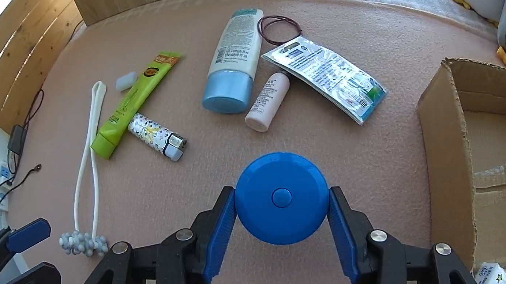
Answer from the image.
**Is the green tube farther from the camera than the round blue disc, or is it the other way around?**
The green tube

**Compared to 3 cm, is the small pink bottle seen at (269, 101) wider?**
Nope

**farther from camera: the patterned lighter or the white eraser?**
The white eraser

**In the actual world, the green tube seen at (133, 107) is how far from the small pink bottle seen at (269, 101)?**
15.5 cm

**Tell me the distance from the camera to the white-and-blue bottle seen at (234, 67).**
19.2 cm

